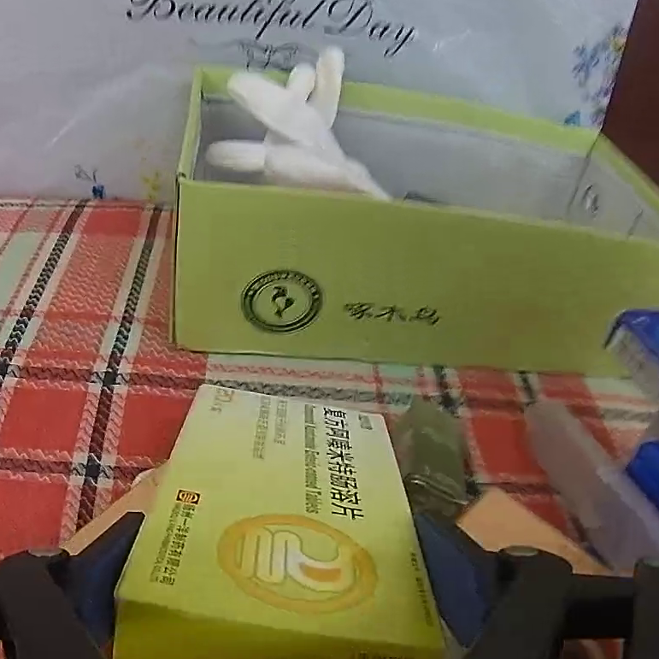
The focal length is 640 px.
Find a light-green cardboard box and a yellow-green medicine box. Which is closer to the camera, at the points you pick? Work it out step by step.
Light-green cardboard box: pixel (526, 280), depth ~ 27.5 cm
Yellow-green medicine box: pixel (274, 570), depth ~ 12.3 cm
Compare the depths: 12.3 < 27.5
Closer: yellow-green medicine box
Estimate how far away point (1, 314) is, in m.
0.29
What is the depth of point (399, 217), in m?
0.25
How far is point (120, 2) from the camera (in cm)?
32.3
